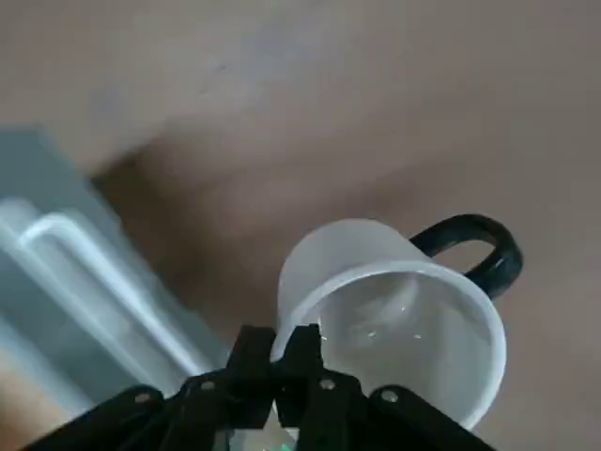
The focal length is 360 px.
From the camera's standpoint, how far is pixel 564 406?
60.5cm

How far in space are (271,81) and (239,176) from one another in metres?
0.12

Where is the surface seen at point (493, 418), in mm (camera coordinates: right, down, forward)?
(326, 325, 618)

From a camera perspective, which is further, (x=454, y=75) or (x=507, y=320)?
(x=507, y=320)

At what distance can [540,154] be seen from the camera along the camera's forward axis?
1.491 feet

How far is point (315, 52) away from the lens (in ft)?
1.37

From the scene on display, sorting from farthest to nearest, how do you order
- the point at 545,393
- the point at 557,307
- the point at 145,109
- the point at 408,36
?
1. the point at 545,393
2. the point at 557,307
3. the point at 145,109
4. the point at 408,36

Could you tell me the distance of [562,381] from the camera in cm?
58.6

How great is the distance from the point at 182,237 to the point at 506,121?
1.460ft

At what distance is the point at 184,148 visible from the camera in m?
0.46

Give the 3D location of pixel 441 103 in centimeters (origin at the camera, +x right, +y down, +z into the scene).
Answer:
(16.7, -15.1, 43.5)

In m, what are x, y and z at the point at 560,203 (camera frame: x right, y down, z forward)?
(0.340, -0.034, 0.477)

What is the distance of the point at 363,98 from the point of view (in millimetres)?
435

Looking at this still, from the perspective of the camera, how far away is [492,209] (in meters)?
0.48

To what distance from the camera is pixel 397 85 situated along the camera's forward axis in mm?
429

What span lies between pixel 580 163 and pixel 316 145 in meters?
0.34

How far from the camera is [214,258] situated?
516mm

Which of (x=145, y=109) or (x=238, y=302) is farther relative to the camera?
(x=238, y=302)

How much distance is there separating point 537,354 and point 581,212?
0.24 m

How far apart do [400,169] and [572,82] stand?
21.9cm

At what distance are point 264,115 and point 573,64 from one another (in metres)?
0.36

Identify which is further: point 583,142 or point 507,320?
point 507,320

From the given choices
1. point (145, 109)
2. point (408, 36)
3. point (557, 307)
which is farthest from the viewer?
point (557, 307)
